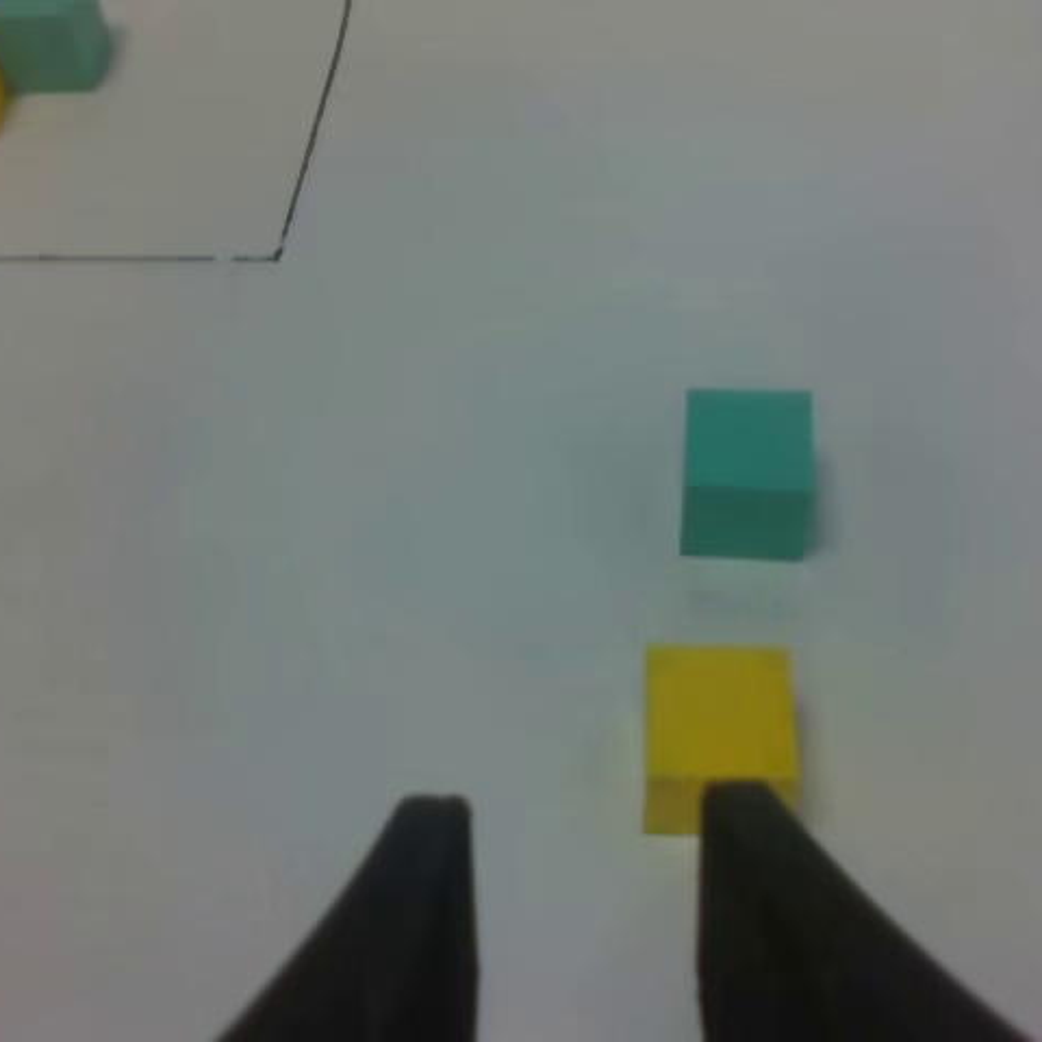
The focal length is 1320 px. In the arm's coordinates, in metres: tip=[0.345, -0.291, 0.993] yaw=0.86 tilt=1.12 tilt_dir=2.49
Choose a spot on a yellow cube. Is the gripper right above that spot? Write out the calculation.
Yellow cube: at (721, 728)
Spot straight below the gripper: below the picture
Offset right in the picture ~ 0.035 m
Offset up in the picture ~ 0.137 m
Picture right, in the arm's axes = (cos(yaw), sin(yaw)) = (cos(0.86), sin(0.86)) = (0.652, 0.758)
Picture up, in the arm's axes = (-sin(yaw), cos(yaw)) = (-0.758, 0.652)
Move = offset right * picture right + offset up * picture up = 0.035 * (0.652, 0.758) + 0.137 * (-0.758, 0.652) = (-0.081, 0.116) m
Target = tip + move = (0.345, -0.291) + (-0.081, 0.116) = (0.264, -0.175) m
Length of the move = sqrt((-0.081)**2 + 0.116**2) = 0.141 m
Lined up (within 0.02 m)? 0.141 >= 0.02, so no
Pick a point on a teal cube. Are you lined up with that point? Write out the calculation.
Teal cube: at (747, 469)
Spot straight below the gripper: below the picture
Offset right in the picture ~ 0.053 m
Offset up in the picture ~ 0.224 m
Picture right, in the arm's axes = (cos(yaw), sin(yaw)) = (cos(0.86), sin(0.86)) = (0.652, 0.758)
Picture up, in the arm's axes = (-sin(yaw), cos(yaw)) = (-0.758, 0.652)
Move = offset right * picture right + offset up * picture up = 0.053 * (0.652, 0.758) + 0.224 * (-0.758, 0.652) = (-0.135, 0.186) m
Target = tip + move = (0.345, -0.291) + (-0.135, 0.186) = (0.210, -0.105) m
Length of the move = sqrt((-0.135)**2 + 0.186**2) = 0.230 m
Lined up (within 0.02 m)? 0.230 >= 0.02, so no
